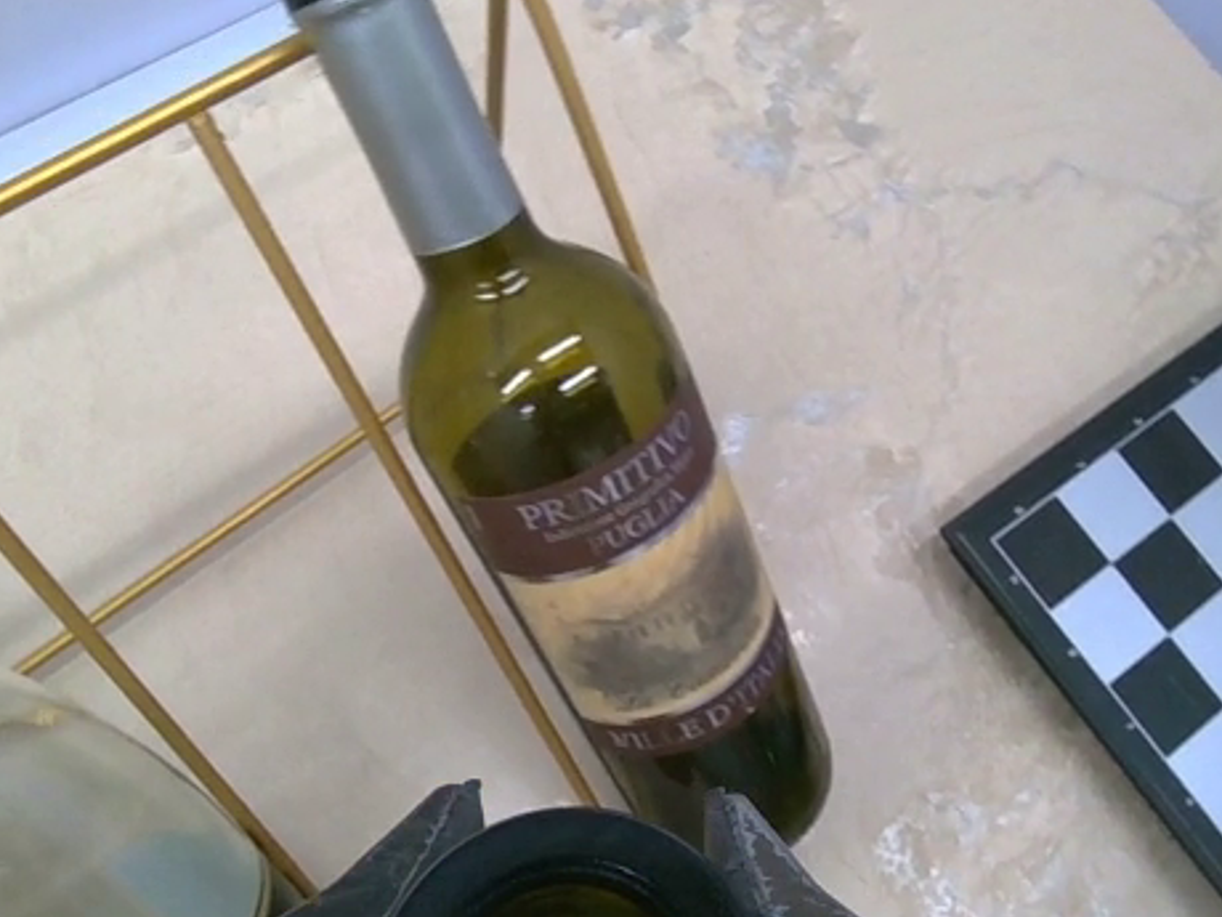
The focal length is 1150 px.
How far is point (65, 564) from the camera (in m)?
0.42
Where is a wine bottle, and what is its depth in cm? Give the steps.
Position in the image: (564, 434)
Edges: (421, 455), (677, 343)
Size in pixels = √((677 − 421)² + (455 − 343)²) = 279 px
Physical size ≈ 6.8 cm
Distance = focal length × physical size ÷ size in pixels = 1150 × 6.8 ÷ 279 = 28.0 cm
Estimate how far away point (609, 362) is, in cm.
27.1
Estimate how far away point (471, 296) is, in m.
0.26
